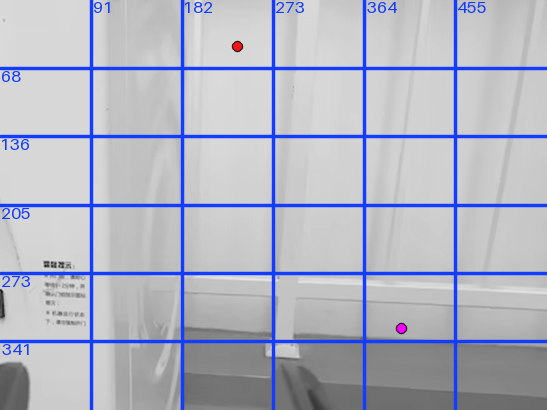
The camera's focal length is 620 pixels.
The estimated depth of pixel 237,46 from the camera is 1.19m.
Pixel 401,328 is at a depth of 1.38m.
